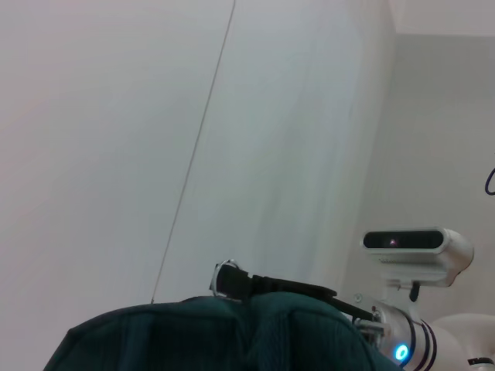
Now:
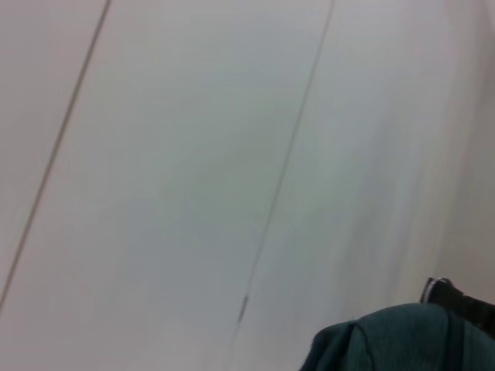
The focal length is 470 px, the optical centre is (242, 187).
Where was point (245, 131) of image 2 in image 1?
[143, 128]
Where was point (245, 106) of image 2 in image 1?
[142, 102]
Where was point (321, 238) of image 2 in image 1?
[232, 236]
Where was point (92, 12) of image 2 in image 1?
out of view
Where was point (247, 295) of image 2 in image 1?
[154, 299]
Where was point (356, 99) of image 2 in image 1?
[261, 97]
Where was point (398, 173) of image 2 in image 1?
[307, 169]
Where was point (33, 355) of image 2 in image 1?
out of view
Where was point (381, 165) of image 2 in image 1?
[289, 162]
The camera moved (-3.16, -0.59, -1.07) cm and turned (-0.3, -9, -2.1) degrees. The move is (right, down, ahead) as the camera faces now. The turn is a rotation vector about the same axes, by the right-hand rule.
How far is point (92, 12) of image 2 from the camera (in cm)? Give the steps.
In image 1: out of view, so can't triangulate
Estimated depth ≈ 43.5 cm
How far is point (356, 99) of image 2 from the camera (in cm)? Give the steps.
In image 1: (261, 97)
Lens distortion: small
Corrected for the turn = (261, 97) rotated by (0.3, 9, 2.1) degrees = (340, 95)
Shift in x = 340 − 356 = -16 px
Pixels from centre = 340 − 242 = 98 px
Depth = (focal length × move right − pixels from centre × move ahead) / shift = (470 × (-3.16) − 98 × (-1.07)) / (-16) = (-1485.2 − (-104.86)) / (-16) = -1380.34 / (-16) = 86.3 cm
